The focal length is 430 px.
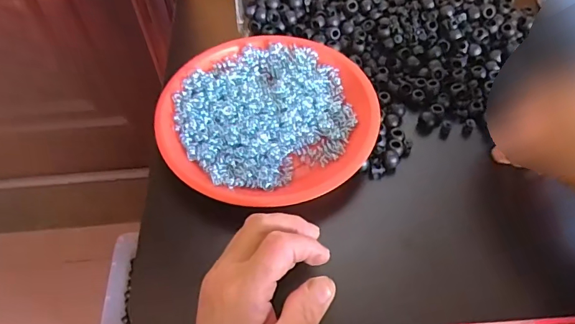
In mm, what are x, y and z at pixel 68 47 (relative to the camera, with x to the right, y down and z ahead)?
(-462, -242, 912)

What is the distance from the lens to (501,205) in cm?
39.6

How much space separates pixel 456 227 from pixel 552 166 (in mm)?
97

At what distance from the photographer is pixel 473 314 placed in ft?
1.20

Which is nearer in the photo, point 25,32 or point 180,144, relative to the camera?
point 180,144

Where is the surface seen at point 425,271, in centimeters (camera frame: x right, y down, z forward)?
(12.2, 9.7, 38.5)

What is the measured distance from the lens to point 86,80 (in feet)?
3.31

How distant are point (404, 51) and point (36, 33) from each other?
0.79 meters

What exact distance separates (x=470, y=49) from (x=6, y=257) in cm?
138.5

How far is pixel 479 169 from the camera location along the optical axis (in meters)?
0.41

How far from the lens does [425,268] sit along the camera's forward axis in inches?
15.18

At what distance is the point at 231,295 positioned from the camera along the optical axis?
24.6 cm

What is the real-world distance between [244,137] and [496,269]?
9.80 inches

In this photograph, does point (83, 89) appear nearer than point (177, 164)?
No

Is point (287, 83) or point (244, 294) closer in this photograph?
point (244, 294)

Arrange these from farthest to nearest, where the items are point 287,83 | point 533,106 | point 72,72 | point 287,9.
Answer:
point 72,72 > point 287,9 > point 287,83 > point 533,106

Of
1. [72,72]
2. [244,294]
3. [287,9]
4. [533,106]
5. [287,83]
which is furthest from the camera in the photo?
[72,72]

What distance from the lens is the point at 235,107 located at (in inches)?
15.69

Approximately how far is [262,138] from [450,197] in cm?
18.4

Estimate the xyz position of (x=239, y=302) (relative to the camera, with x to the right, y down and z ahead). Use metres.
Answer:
(-0.027, 0.079, 0.243)

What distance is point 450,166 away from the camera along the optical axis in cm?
40.9

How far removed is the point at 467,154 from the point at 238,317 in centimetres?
27.4

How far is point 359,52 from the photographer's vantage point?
1.437ft
